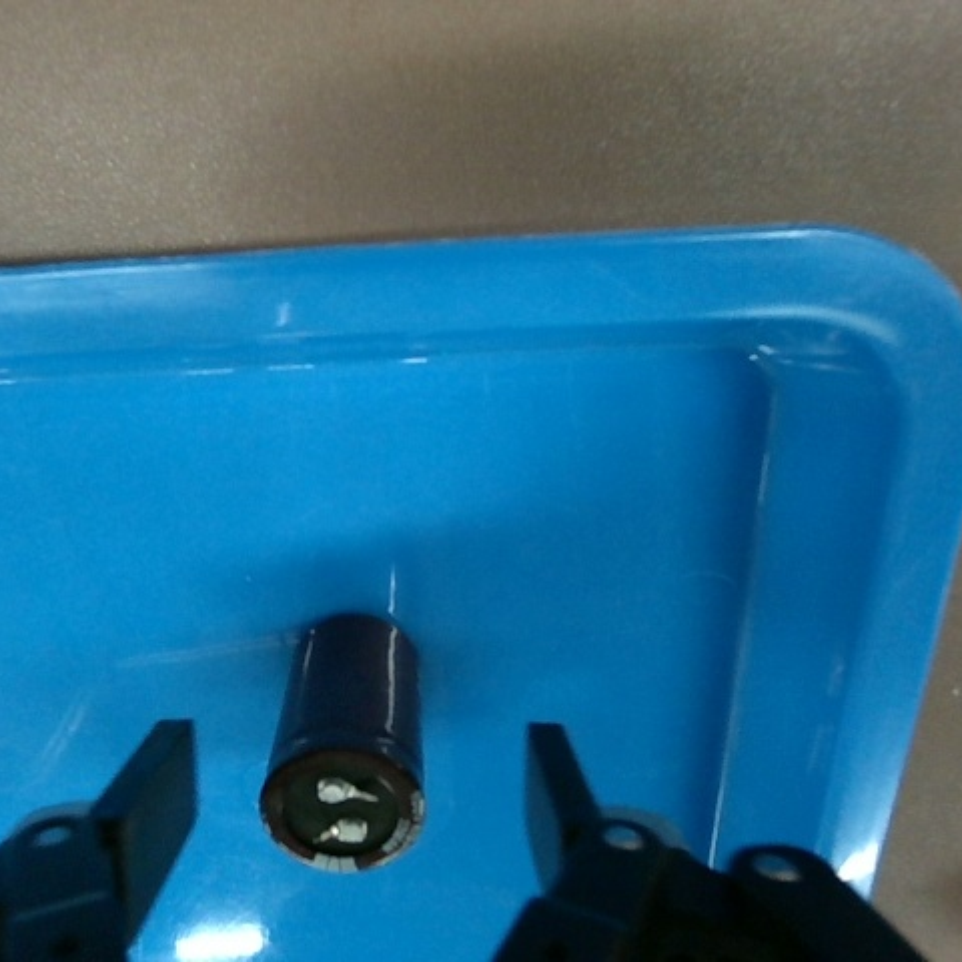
Q1. Suppose the arm on whichever side of the frame is closer handles the blue tray located at (x=63, y=502). Is that the right-side arm?
A1. no

Q2. Which way should the gripper drift, right or left, to bump into the blue tray located at (x=63, y=502)?
A2. left

